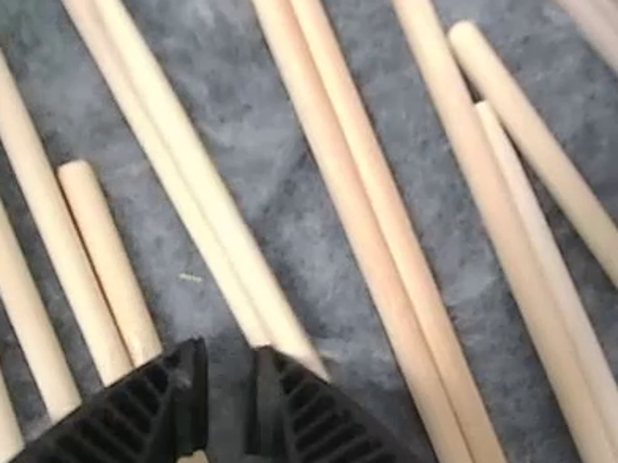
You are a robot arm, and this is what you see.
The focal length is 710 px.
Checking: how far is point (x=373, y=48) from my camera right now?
5.0 in
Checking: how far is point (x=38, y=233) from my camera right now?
4.7 in
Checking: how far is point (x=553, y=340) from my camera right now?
5.3 in
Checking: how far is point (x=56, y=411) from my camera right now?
4.7 in
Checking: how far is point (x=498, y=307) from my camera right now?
5.3 in
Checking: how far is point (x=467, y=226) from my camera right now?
5.2 in
